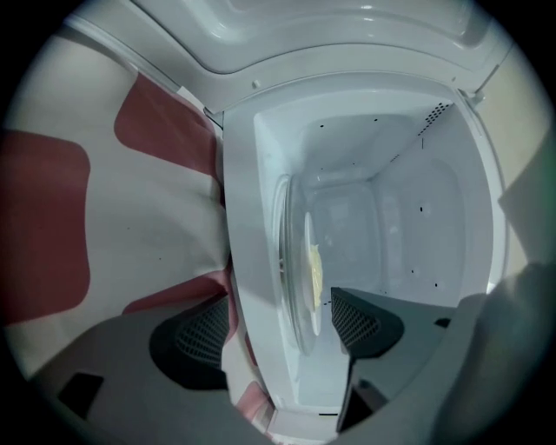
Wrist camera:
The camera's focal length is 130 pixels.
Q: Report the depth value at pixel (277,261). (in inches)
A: That's 4 in.
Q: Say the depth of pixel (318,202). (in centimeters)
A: I'd estimate 31 cm.
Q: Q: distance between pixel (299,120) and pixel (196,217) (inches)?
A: Straight line: 4 in.
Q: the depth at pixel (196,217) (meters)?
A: It's about 0.08 m away.
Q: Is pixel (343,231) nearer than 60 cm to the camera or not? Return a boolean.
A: true
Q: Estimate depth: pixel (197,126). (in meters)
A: Maybe 0.08 m.
